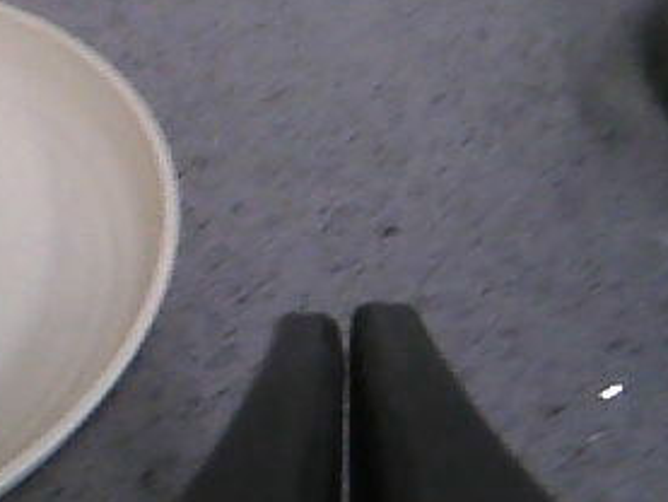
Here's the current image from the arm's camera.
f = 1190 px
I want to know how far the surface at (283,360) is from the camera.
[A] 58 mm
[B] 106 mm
B

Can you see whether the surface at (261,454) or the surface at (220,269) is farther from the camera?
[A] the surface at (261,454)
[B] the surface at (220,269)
B

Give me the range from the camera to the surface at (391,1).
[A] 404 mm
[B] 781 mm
A

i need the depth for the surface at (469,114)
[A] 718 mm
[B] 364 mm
B

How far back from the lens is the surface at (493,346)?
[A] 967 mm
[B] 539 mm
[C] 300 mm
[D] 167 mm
C

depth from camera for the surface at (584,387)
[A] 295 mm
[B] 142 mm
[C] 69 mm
A

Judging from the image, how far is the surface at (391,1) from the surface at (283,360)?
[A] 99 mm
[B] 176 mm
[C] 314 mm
C

